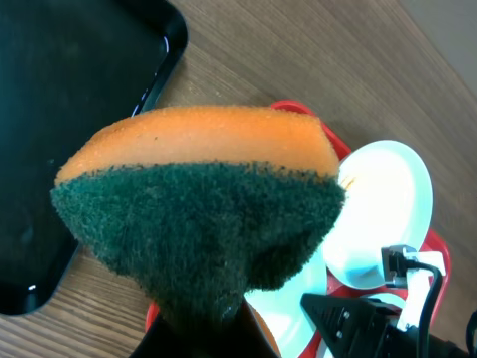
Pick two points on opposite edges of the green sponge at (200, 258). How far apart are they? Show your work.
Physical size ≈ 3.4 cm
Edges: (196, 163), (204, 328)
Size in pixels = √((204 − 196)² + (328 − 163)²) = 165 px
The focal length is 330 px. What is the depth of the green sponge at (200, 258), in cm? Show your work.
Distance = focal length × physical size / size in pixels = 330 × 3.4 / 165 = 6.8 cm
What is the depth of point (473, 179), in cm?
53.0
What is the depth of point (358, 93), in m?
0.414
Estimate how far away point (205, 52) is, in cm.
32.5
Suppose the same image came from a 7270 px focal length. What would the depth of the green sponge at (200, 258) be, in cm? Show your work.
Distance = focal length × physical size / size in pixels = 7270 × 3.4 / 165 = 149.8 cm
